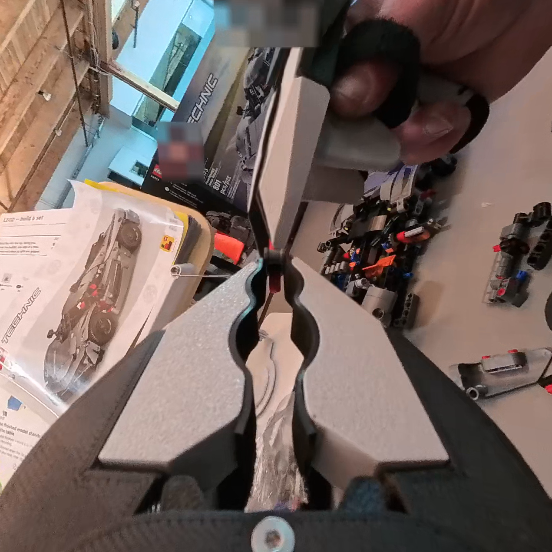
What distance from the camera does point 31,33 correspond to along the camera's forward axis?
4.991 meters

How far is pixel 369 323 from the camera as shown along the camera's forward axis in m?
0.096

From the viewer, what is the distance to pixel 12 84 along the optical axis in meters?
5.103

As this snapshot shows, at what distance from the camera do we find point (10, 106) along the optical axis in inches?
200.46

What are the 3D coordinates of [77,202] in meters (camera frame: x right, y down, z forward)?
(-0.259, -0.093, 0.463)

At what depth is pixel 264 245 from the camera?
0.155m

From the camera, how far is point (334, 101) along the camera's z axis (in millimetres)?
152

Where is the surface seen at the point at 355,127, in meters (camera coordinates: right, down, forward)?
(0.035, -0.065, 0.160)

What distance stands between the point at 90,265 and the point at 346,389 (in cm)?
42.6

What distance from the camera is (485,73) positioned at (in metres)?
0.183

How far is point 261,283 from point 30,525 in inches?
3.47

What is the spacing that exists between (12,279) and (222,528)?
1.876ft

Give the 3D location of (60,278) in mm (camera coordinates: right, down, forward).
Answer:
(-266, 5, 433)

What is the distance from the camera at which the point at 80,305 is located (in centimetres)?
40.6

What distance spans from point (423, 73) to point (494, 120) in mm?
188

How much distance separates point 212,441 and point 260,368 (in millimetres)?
434

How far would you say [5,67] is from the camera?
15.552 ft
